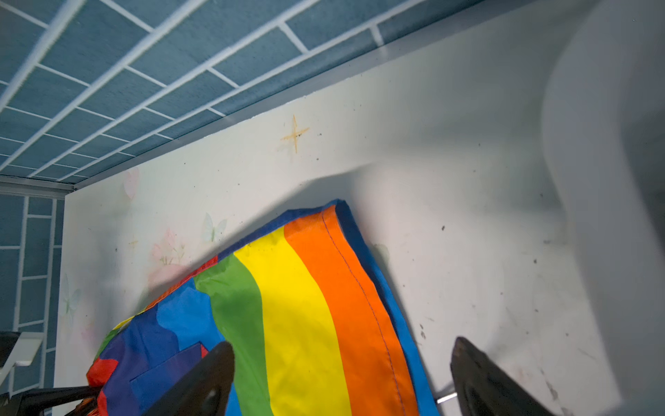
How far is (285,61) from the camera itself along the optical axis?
8.83 inches

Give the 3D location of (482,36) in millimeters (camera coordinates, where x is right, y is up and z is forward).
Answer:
(100, 116, 162)

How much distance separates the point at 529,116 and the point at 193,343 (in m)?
0.37

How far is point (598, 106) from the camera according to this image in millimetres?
131

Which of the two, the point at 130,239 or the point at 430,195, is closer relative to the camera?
the point at 430,195

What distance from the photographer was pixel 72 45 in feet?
0.65

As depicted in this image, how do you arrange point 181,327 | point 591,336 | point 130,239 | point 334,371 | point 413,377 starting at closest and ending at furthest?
point 591,336, point 413,377, point 334,371, point 181,327, point 130,239

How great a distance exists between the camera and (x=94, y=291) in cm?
42.6

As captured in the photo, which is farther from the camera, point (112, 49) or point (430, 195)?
point (112, 49)

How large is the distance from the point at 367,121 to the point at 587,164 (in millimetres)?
140

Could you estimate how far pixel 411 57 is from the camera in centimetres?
18.3

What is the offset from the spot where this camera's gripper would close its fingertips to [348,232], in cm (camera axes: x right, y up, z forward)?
(0.9, 3.8, 8.6)

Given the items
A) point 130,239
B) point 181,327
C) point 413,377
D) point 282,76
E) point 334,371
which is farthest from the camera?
point 130,239

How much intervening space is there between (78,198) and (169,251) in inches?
13.98

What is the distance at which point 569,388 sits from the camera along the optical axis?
0.420 feet

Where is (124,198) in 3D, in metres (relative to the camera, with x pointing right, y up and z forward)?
(-0.356, 0.028, 0.389)

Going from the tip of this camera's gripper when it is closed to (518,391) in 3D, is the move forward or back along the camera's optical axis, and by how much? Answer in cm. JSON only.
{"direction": "back", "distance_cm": 2.7}

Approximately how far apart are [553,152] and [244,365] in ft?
0.96

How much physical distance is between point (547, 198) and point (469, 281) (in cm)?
6.4

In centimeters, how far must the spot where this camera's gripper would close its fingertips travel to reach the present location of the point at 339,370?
11.1

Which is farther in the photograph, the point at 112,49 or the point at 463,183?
the point at 112,49

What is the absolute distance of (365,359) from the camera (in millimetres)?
177

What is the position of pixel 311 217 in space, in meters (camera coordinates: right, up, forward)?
(-0.020, -0.002, 0.184)

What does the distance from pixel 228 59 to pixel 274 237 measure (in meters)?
0.17

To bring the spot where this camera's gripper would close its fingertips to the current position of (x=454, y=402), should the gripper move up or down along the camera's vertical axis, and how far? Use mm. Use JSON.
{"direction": "down", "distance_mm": 64}

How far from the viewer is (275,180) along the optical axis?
24.1 centimetres

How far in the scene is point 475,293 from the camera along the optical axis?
0.499ft
